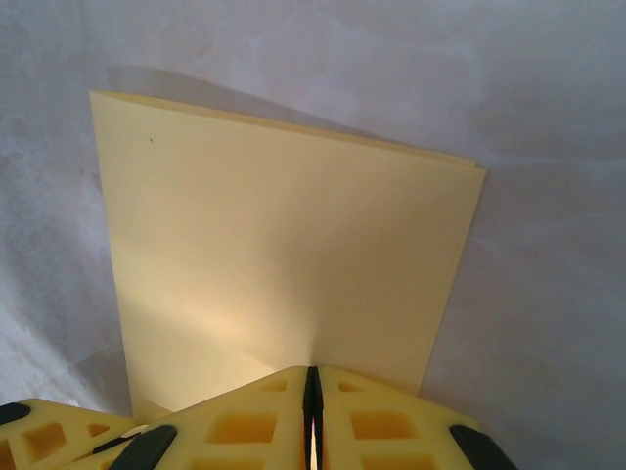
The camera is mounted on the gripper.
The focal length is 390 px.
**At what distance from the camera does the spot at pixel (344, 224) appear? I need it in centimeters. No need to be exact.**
8 cm.

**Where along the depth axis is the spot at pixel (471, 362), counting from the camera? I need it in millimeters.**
72 mm.

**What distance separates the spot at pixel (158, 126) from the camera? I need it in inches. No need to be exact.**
4 in.

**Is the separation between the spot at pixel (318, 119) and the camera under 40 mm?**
No.

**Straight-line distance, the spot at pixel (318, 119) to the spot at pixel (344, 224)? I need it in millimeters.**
21 mm.

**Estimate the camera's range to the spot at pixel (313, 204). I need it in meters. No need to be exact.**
0.08 m.

